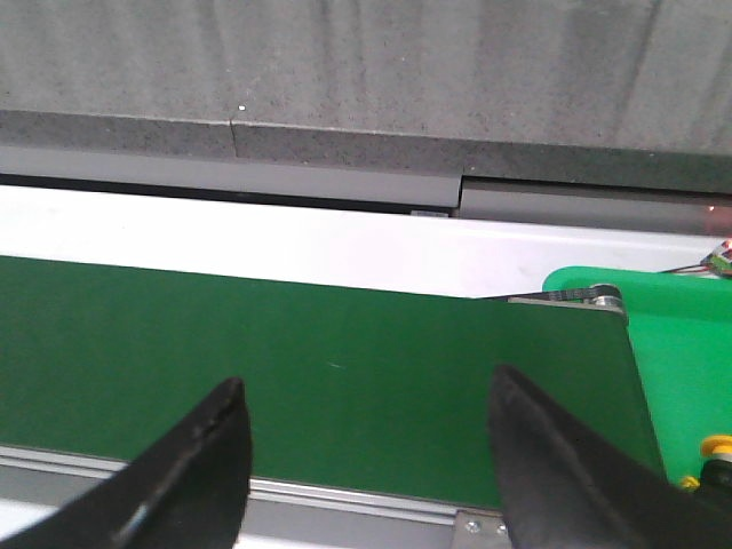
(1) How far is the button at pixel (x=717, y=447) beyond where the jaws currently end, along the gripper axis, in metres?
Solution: 0.196 m ahead.
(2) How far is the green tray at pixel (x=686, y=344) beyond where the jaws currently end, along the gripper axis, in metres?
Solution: 0.301 m ahead.
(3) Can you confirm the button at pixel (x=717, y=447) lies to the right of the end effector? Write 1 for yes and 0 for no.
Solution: 1
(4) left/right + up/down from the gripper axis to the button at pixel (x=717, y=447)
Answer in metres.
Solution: Move the gripper 0.218 m right and 0.163 m down.
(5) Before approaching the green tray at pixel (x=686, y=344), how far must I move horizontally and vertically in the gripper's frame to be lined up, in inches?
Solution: Go 9.9 in right and 5.8 in down.
